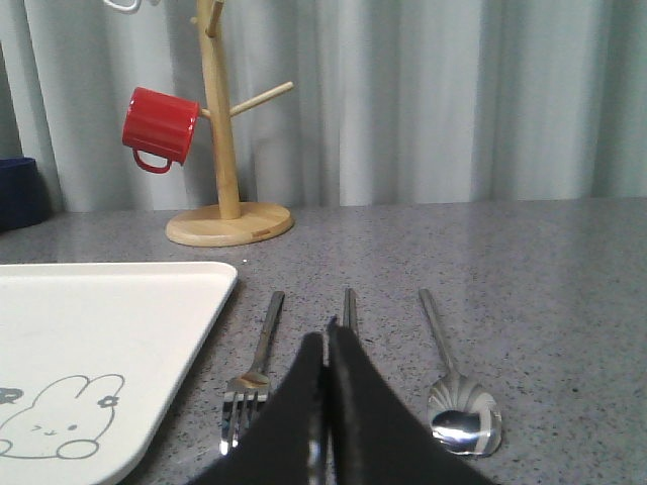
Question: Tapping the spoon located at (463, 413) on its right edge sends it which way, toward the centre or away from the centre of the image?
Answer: Toward the centre

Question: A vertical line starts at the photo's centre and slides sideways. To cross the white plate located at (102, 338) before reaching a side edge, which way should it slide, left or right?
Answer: Left

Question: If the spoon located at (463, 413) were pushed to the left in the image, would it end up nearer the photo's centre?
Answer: Yes

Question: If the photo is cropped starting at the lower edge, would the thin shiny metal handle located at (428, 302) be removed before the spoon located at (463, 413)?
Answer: No

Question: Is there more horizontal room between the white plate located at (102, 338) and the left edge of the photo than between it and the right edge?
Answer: No

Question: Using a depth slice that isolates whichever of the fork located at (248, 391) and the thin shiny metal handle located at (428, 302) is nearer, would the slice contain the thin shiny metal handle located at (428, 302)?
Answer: No

